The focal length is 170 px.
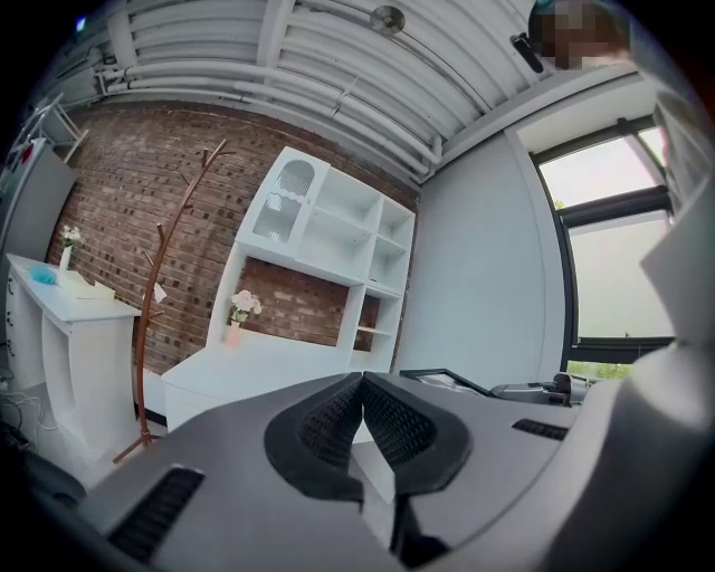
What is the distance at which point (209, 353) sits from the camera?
549mm

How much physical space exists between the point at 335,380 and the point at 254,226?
34.47 inches

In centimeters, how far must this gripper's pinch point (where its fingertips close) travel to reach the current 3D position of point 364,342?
125.1

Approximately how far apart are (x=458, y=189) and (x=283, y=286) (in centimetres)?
169.6

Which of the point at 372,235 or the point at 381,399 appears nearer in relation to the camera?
the point at 381,399

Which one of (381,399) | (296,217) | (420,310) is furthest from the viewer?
(420,310)

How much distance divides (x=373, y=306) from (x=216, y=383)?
112.1cm

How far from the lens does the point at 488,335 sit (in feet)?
2.84

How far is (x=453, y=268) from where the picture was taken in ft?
3.98

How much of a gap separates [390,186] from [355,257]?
3.238 ft

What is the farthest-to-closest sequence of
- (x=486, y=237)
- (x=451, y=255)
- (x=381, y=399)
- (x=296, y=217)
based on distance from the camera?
(x=451, y=255), (x=486, y=237), (x=296, y=217), (x=381, y=399)

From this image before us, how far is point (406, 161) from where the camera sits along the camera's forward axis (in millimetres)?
1343

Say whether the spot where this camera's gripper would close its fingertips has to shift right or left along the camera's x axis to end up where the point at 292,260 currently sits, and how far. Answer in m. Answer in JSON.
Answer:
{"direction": "left", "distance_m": 0.365}

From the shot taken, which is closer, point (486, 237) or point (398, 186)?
point (486, 237)

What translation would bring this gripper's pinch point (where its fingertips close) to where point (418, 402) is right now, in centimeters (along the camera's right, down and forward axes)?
(1.8, -0.1, -4.4)

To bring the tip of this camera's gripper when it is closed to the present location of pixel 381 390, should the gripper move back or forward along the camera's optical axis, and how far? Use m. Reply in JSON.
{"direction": "back", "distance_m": 0.024}

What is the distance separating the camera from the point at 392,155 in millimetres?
1382

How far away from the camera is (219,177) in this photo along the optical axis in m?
0.88

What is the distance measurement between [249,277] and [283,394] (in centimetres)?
112.4

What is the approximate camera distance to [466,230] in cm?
116.9

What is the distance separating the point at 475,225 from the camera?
3.643 feet

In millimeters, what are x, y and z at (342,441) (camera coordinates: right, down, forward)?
(-11, 92, 80)

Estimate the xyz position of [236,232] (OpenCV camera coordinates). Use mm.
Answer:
(-820, -361, 945)

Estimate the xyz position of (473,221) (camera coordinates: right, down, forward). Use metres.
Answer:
(0.875, -0.512, 1.129)

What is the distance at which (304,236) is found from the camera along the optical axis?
107.3 centimetres

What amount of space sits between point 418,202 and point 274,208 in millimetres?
1571

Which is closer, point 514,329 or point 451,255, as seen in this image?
point 514,329
